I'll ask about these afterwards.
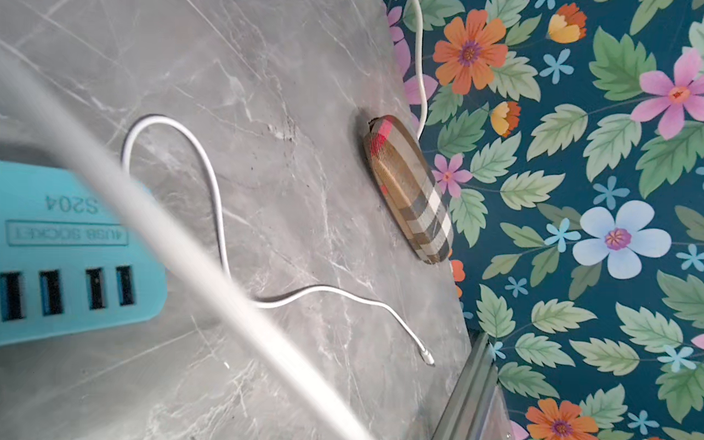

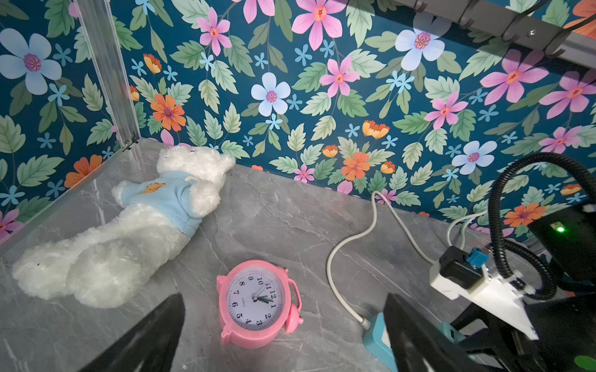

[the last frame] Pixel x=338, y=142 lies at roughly 516 mm from the camera.
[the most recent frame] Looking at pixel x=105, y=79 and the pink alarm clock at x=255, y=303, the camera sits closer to the pink alarm clock at x=255, y=303.
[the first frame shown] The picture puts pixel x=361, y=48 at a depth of 399 mm.
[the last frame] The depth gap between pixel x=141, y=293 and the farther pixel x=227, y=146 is 253 mm.
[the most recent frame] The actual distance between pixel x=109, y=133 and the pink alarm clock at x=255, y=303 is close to 506 mm.
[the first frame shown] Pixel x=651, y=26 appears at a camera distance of 438 mm.
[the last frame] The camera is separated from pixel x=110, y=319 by 273 mm.
